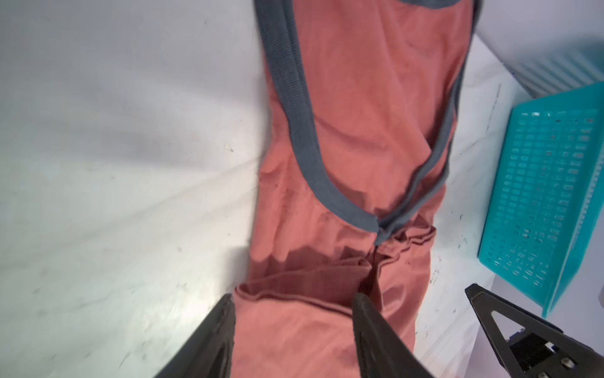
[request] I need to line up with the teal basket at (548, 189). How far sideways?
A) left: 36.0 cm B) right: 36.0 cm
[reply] B
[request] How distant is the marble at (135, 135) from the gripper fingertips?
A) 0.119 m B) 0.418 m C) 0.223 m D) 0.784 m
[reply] A
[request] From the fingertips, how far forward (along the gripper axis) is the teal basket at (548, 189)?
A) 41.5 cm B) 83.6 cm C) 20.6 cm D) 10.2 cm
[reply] C
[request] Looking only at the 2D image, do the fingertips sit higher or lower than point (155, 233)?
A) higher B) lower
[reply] B
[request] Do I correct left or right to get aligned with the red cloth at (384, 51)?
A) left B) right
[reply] B
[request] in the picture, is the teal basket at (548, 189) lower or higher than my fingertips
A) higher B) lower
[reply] A
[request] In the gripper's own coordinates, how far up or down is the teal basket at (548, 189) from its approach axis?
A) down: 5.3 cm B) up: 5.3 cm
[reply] A
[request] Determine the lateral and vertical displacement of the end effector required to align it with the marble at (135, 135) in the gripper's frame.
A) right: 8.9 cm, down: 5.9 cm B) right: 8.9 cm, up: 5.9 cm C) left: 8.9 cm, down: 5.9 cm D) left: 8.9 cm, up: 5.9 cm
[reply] D
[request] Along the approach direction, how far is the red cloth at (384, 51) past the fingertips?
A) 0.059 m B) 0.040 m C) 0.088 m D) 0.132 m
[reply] D
